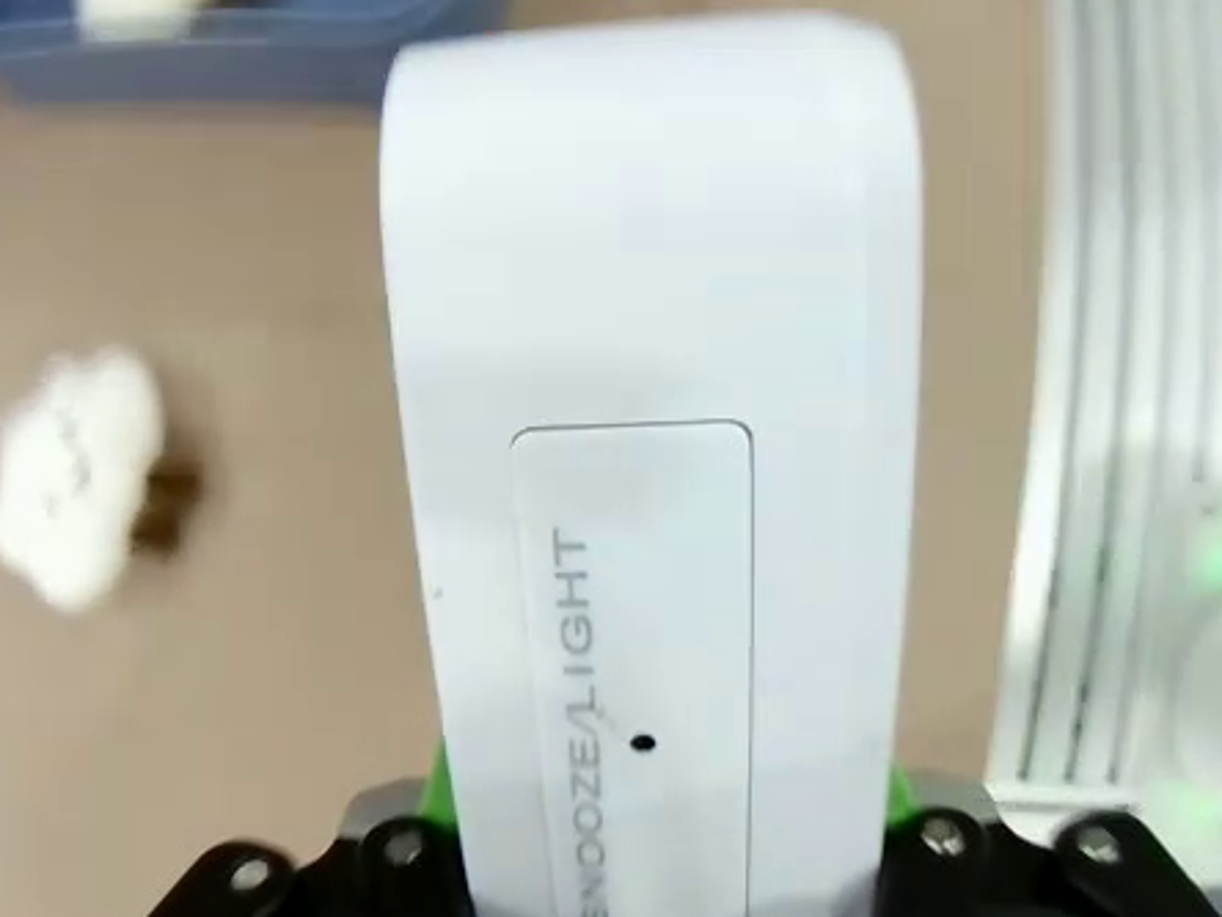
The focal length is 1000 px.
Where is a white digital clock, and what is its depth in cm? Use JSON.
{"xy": [650, 458], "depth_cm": 8.8}
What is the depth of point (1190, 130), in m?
0.546
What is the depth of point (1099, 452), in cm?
53.3
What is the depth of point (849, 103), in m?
0.081
